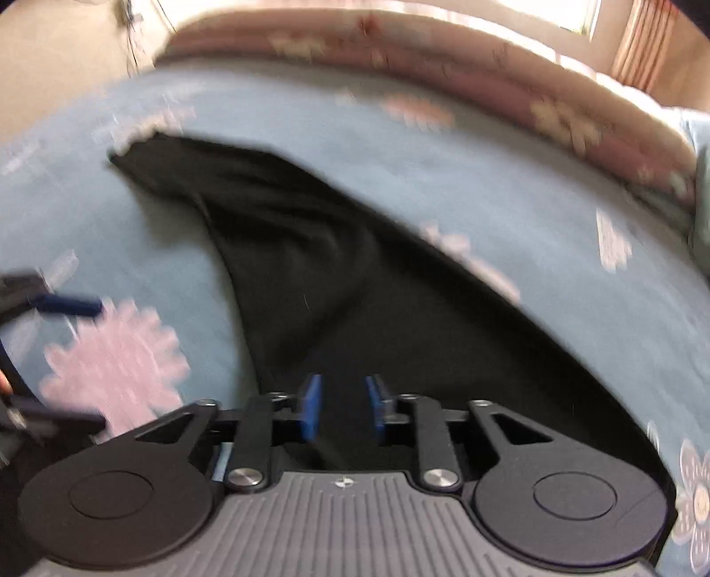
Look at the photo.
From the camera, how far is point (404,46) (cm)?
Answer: 59.7 cm
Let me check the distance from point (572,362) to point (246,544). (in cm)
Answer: 27.3 cm
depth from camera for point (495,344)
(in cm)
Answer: 23.7 cm
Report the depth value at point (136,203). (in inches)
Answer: 12.7 in
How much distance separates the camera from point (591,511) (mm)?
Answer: 39 mm
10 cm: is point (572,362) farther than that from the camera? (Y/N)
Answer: Y
